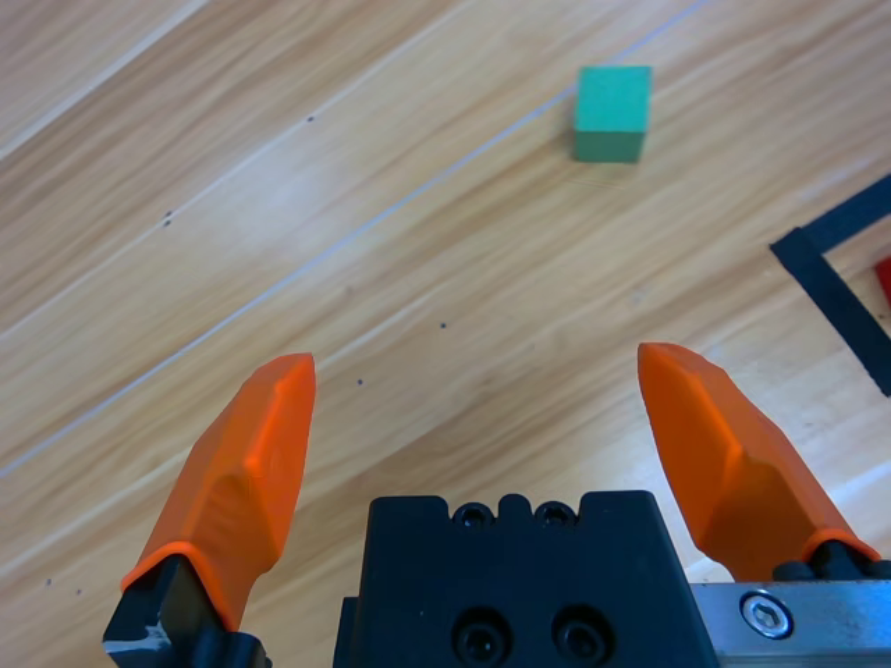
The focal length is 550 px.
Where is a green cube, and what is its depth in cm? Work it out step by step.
Pixel: (613, 113)
Edge pixels: (608, 162), (614, 66)
Apparent size = √((614 - 608)² + (162 - 66)²) = 96 px
Real size ≈ 5.4 cm
Depth = focal length · real size / apparent size = 550 · 5.4 / 96 = 30.9 cm
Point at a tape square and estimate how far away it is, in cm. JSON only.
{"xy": [836, 285], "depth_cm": 30.6}
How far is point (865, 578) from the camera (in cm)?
7.7
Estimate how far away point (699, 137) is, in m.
0.334
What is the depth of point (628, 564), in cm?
7.0
